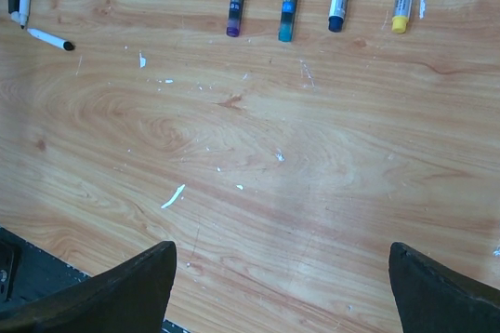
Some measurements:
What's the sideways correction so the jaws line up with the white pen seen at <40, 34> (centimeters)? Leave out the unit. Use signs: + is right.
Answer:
-27.1
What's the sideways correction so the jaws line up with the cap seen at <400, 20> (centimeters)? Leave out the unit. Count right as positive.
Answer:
+8.2
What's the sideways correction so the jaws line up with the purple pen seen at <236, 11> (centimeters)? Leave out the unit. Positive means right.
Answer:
-3.3
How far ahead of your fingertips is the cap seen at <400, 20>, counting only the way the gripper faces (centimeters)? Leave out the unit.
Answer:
16.1
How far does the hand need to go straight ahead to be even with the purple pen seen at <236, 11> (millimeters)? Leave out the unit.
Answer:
225
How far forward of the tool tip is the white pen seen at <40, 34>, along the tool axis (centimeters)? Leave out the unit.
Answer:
32.6
